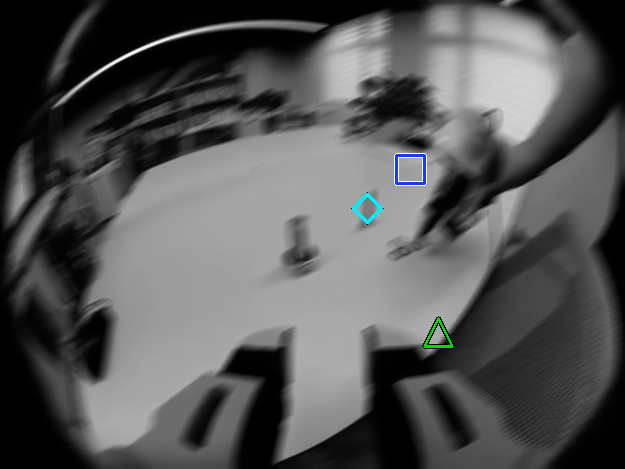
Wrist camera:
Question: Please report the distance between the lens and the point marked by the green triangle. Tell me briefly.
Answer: Looks like 18.1 cm.

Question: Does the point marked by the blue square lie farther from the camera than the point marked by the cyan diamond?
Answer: Yes

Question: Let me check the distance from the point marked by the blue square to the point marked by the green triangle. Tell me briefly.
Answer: Looks like 51.7 cm.

